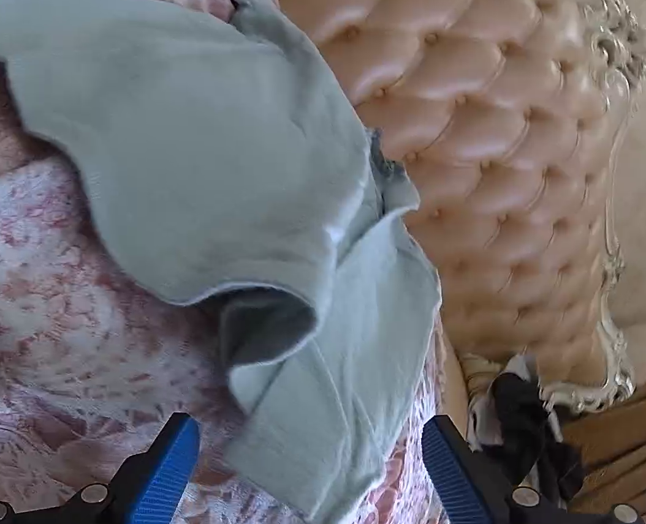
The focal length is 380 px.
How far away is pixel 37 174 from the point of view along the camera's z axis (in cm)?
9.3

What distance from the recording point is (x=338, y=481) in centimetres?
13.5

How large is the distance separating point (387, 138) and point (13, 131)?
0.66 m

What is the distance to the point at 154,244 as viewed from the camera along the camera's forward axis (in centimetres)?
12.1

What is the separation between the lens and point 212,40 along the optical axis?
0.21 metres

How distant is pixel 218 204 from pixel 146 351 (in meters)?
0.07

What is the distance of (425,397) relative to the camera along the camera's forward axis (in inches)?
14.43

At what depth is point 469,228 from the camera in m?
0.77

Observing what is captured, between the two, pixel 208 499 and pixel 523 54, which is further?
pixel 523 54

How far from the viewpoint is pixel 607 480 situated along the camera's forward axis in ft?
2.56

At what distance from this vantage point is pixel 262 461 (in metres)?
0.12

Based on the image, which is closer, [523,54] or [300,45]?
[300,45]

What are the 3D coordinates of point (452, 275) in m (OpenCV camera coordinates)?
(0.297, 0.025, 0.836)

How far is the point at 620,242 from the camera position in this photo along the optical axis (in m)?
1.07

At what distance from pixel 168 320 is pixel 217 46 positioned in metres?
0.19

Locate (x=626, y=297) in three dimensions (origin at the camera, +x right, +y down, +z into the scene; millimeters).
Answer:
(1252, 88, 1187)

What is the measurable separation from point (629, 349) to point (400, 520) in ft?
4.95

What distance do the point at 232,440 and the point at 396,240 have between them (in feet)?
0.96

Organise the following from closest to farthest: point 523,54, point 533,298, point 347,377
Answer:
point 347,377 < point 523,54 < point 533,298

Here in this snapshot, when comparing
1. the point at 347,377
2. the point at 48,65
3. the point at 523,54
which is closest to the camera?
the point at 48,65

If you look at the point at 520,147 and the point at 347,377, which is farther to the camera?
the point at 520,147

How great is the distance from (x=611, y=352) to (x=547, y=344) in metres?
0.39

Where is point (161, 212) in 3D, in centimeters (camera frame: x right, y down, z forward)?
(-5.8, -1.9, 12.9)
